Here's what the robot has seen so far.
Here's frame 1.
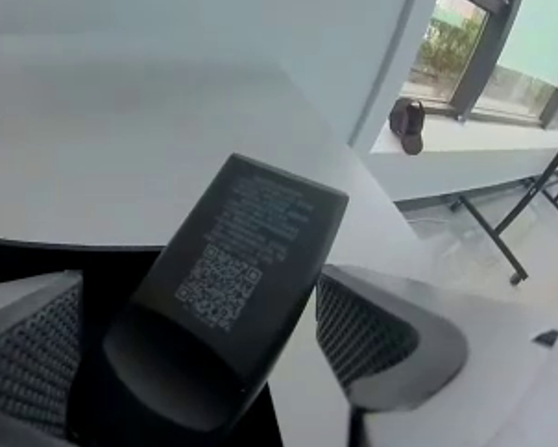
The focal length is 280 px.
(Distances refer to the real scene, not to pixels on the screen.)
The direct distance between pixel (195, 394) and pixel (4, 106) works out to 31.9 centimeters.
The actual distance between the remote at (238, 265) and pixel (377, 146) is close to 114.3 centimeters.
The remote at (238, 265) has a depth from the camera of 10.8 centimeters.
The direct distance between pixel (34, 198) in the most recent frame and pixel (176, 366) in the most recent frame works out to 15.8 centimeters.
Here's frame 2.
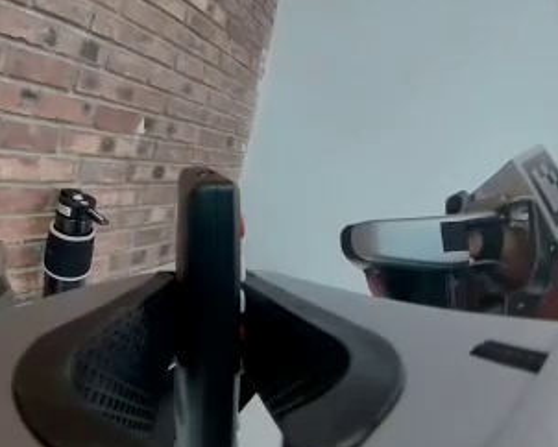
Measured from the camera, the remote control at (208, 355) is 10.2 centimeters away.
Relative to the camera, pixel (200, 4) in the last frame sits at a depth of 53.6 centimeters.
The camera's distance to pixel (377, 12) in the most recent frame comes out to 78.6 centimeters.
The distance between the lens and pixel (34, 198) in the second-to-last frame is 15.0 centimeters.
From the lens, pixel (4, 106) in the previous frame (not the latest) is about 18.2 centimeters away.
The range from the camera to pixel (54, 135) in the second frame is 36.0 centimeters.
